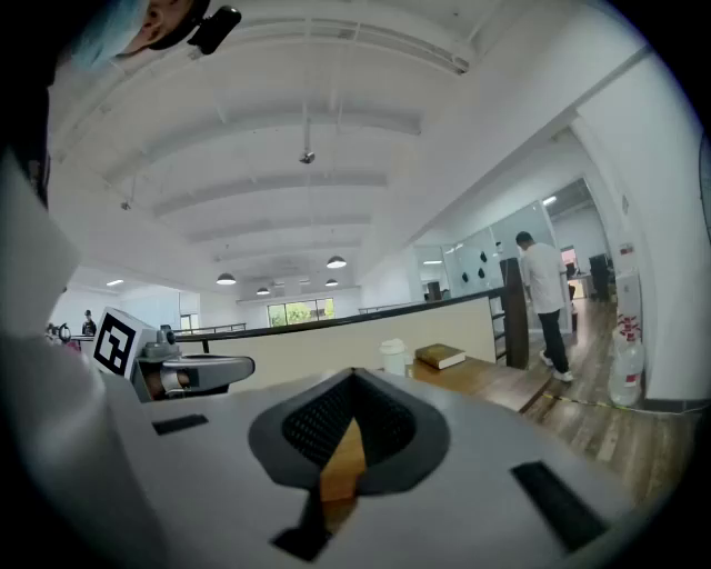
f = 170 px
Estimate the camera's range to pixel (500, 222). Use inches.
Somewhere near 111.5 in.

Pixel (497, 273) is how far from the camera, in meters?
I'd estimate 3.125 m.

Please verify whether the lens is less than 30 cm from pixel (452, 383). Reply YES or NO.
NO

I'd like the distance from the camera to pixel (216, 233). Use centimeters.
It's 369.3 cm away.

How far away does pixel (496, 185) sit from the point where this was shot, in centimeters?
Its depth is about 259.4 cm.

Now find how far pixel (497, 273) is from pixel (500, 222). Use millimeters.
It comes to 1130 mm.

